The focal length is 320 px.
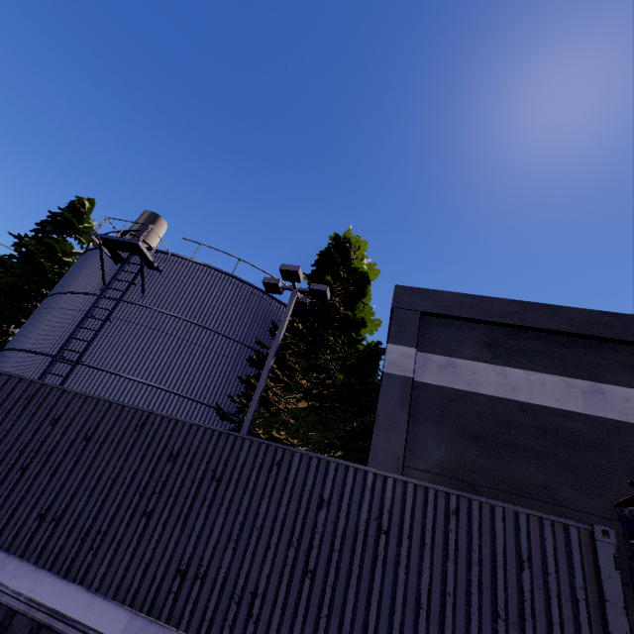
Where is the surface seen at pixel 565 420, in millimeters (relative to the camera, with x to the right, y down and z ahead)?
(6935, 2893, 8859)

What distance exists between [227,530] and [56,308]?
15.2 metres

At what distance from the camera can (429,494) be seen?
171 inches

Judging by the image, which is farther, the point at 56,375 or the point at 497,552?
the point at 56,375

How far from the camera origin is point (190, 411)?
42.4 feet

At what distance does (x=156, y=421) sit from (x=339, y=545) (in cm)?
352

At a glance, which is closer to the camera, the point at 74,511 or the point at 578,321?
the point at 74,511

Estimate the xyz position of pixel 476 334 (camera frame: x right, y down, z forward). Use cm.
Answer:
(532, 58, 1055)

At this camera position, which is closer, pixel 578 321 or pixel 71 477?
pixel 71 477

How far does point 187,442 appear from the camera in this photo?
520 cm

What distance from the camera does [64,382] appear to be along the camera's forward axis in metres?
12.3

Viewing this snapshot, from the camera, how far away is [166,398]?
41.8 feet

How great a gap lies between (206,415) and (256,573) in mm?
9796

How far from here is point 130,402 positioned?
1226 centimetres

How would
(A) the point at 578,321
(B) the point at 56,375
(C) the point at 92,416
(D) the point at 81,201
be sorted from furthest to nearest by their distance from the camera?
(D) the point at 81,201, (B) the point at 56,375, (A) the point at 578,321, (C) the point at 92,416

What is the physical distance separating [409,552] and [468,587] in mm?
717

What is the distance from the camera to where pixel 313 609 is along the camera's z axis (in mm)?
3900

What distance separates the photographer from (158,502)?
4.77 meters

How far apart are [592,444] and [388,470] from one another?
18.0 feet

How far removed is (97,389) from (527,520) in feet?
45.5

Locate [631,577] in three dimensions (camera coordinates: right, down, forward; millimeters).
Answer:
(5430, 4489, 5473)

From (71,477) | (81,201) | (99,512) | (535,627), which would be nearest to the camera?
(535,627)

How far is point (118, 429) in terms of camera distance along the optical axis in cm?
548
